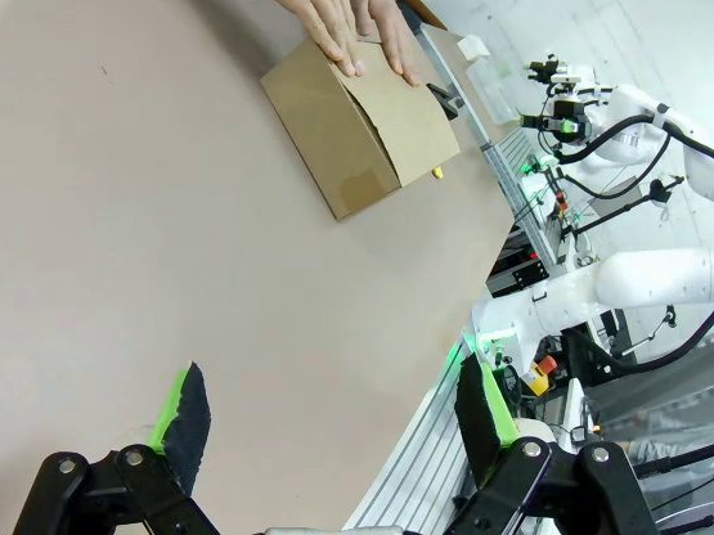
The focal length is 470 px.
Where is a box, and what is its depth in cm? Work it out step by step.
Position in the image: (360, 122)
Opposite edges: (332, 62), (402, 187)
Apparent size = sqrt((402 - 332)^2 + (187 - 62)^2) = 143 px
Real size: about 14.3 cm
Depth = focal length * real size / apparent size = 470 * 14.3 / 143 = 47.0 cm
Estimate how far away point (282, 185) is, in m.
0.461
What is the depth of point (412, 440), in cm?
67.0
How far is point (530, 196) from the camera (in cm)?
182.3
